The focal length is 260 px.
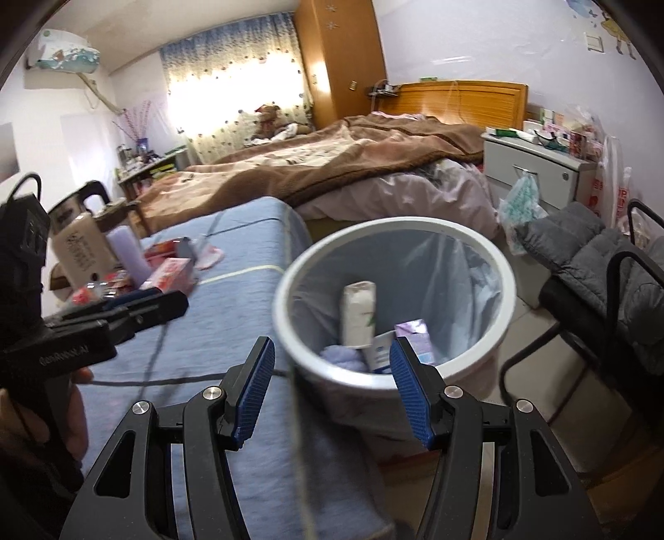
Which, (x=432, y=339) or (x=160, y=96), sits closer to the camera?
(x=432, y=339)

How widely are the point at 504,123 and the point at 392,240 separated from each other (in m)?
1.155

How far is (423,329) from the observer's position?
1.006 feet

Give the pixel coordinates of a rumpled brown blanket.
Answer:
[332, 154]

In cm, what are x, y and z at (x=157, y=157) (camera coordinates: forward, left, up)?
(201.4, 183.0, 128.7)

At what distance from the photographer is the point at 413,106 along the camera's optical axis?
1463mm

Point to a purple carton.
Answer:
(415, 337)

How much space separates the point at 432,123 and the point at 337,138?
0.763 m

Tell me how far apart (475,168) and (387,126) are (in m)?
0.775

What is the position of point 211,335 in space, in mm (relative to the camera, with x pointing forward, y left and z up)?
(235, 121, -57)

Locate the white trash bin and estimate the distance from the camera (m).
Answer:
(504, 287), 0.191 m

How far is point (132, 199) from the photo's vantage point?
6.465 ft

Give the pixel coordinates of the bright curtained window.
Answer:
(232, 83)

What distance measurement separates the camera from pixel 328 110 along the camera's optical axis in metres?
1.936

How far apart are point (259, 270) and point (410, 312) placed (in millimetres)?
213

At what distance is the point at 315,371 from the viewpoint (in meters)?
0.182

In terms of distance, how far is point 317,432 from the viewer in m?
0.196

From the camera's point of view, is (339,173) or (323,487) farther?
(339,173)

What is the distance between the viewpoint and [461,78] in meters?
1.042

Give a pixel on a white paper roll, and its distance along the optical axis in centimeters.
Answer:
(359, 314), 32.1 centimeters

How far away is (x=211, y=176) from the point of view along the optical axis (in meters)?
1.261

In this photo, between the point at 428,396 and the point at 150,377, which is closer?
the point at 428,396
